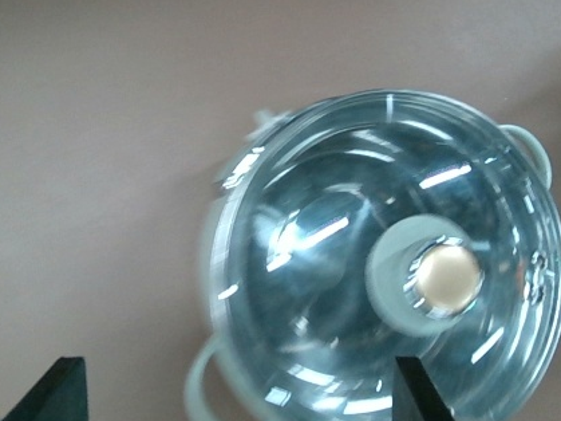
- lid pixel: [376, 274]
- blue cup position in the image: no blue cup in view
- the surface at [394, 128] depth value: 36 centimetres
- distance camera to the surface at [60, 317]: 42 centimetres
